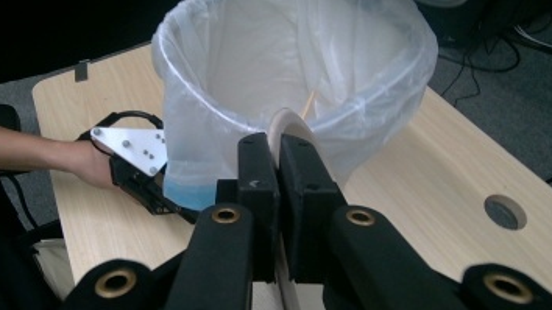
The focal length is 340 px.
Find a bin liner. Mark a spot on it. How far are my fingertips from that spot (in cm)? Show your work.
Where the fingertips would meet: pixel (265, 155), depth ~ 11.2 cm
Bin liner: pixel (300, 35), depth ~ 38.8 cm
Ahead = object depth - fingertip depth = 38.8 - 11.2 = 27.6 cm
Right of the fingertips ~ 6.2 cm
Down from the fingertips ~ -12.1 cm
Straight-line distance = sqrt(ahead**2 + right**2 + down**2) = sqrt(27.6**2 + 6.2**2 + (-12.1)**2) = 30.8 cm
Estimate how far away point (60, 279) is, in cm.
47.1
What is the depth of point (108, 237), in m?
0.425
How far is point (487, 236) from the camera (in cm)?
41.7
